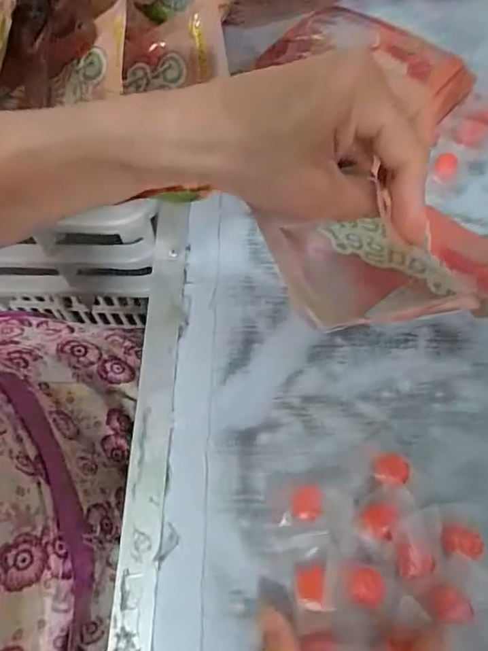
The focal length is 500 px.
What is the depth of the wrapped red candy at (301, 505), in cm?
30.8
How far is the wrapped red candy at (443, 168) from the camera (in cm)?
42.3
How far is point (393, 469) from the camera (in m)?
0.309
